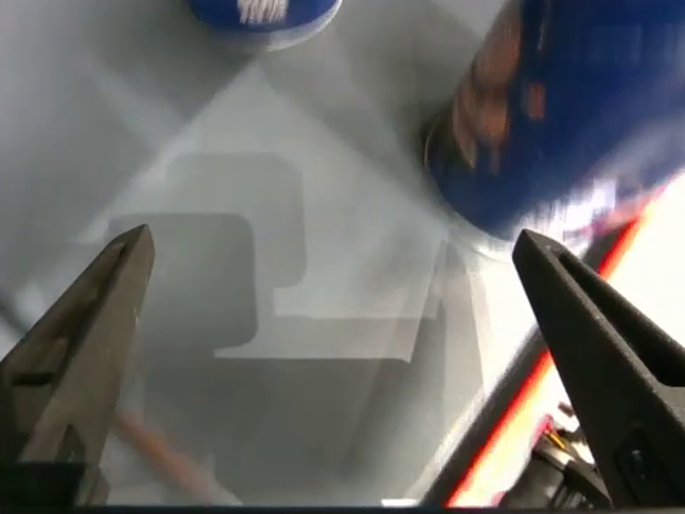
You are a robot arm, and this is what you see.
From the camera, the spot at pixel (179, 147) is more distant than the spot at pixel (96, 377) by 0.083m.
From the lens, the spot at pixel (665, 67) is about 0.090m away.
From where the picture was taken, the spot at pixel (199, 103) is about 0.175m away.
